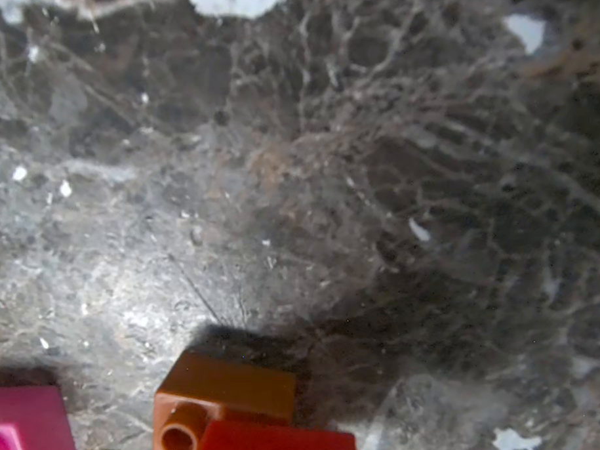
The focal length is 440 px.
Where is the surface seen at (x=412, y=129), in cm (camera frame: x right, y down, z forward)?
(2.3, -1.8, 10.0)

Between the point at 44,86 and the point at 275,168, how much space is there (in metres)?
0.056

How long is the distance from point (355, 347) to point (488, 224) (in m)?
0.041

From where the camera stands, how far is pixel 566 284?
0.104 m

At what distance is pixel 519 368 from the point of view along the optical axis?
0.355ft

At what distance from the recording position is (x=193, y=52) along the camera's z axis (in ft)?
0.326

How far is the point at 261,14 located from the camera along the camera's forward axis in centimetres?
9.7

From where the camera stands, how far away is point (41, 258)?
111 millimetres

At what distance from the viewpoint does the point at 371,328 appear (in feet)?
0.357

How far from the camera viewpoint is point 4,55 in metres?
0.102

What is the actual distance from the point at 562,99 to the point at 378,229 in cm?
4.3

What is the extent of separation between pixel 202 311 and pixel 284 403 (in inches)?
1.20

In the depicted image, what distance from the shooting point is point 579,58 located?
96mm

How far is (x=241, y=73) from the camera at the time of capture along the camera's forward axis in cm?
10.0

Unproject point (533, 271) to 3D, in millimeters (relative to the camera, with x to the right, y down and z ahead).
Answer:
(52, 10, 104)

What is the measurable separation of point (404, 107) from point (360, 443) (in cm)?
7.9

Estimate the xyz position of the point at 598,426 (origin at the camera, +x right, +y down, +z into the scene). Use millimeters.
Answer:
(73, 47, 110)
